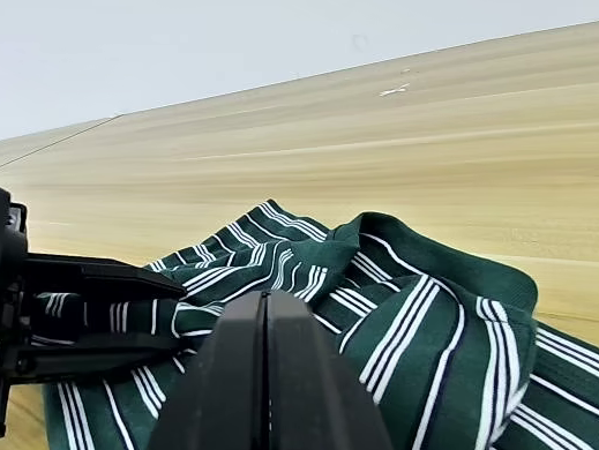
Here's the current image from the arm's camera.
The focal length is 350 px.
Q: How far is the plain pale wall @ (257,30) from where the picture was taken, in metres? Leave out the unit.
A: 0.640
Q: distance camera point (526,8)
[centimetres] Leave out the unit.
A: 51.5
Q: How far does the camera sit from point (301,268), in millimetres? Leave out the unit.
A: 184
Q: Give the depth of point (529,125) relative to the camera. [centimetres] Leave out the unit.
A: 30.1
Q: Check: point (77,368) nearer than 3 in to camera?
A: no
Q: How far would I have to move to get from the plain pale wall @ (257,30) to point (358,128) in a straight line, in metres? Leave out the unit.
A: 0.364
